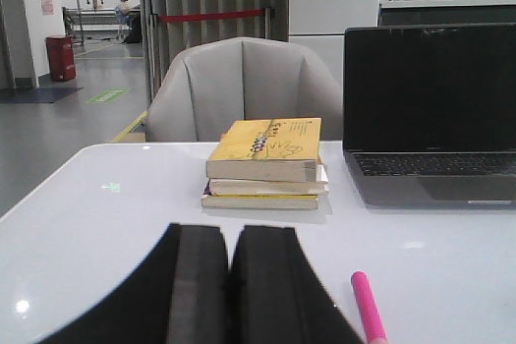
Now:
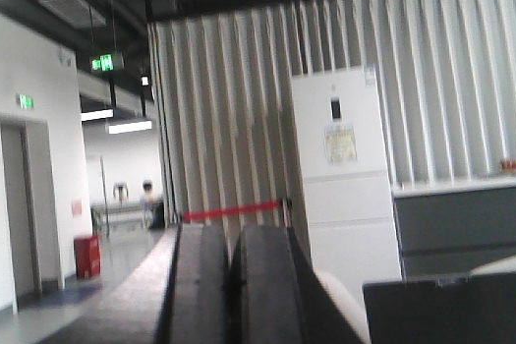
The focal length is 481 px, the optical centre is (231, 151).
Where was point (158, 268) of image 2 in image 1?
on the gripper
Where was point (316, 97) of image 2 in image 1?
out of view
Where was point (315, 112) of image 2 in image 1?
out of view
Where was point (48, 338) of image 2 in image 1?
on the gripper
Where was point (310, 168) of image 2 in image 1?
out of view
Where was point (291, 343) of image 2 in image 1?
on the gripper
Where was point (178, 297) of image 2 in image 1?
on the gripper
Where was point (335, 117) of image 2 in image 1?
out of view
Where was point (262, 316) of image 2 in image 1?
on the gripper
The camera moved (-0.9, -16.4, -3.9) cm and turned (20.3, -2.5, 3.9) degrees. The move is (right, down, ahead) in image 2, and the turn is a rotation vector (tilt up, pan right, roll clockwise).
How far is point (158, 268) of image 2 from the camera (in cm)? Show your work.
Same point in image 1: it moves with the camera, so can't triangulate
Estimated depth: about 9.3 cm
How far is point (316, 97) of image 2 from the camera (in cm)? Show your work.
Same point in image 1: out of view, so can't triangulate
Estimated depth: about 333.3 cm
